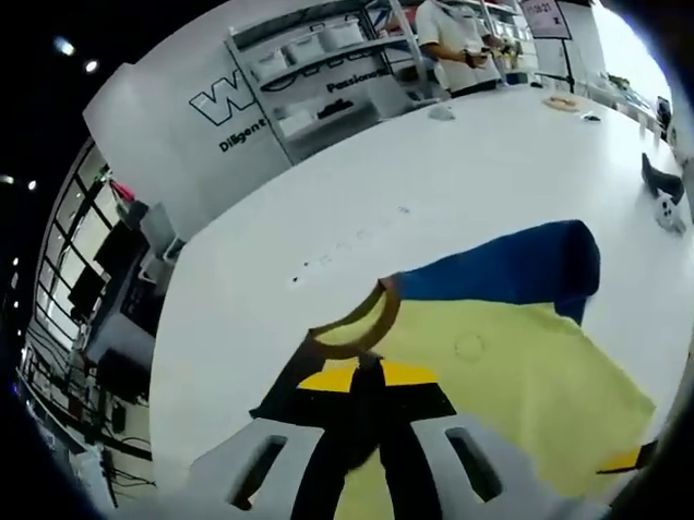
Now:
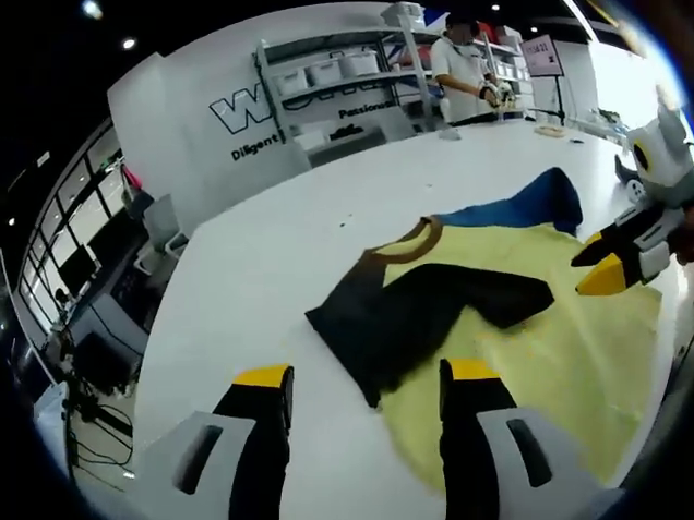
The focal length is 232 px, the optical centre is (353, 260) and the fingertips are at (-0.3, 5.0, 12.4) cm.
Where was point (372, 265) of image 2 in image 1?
[312, 356]
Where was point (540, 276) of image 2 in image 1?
[507, 397]
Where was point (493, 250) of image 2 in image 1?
[460, 346]
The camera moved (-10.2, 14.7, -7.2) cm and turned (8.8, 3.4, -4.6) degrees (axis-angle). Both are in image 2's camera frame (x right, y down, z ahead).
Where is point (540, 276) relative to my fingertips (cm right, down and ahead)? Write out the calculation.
Match in image 1: (507, 397)
Lens distortion: too large to triangulate
Depth by eye ≈ 21.5 cm
Right of the camera ≈ 22.9 cm
Down from the camera ≈ 2.0 cm
From the fingertips = (right, down, depth) − fingertips = (22.9, 2.0, 21.5) − (-0.3, 5.0, 12.4) = (23.2, -3.0, 9.1) cm
If I closed now, would that point be between the fingertips? no
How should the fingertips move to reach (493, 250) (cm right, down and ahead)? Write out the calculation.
Match in image 1: (460, 346)
Lens distortion: too large to triangulate
Depth by eye ≈ 27.4 cm
Right of the camera ≈ 19.1 cm
Down from the camera ≈ -1.4 cm
From the fingertips = (right, down, depth) − fingertips = (19.1, -1.4, 27.4) − (-0.3, 5.0, 12.4) = (19.4, -6.4, 15.0) cm
If I closed now, would that point be between the fingertips? no
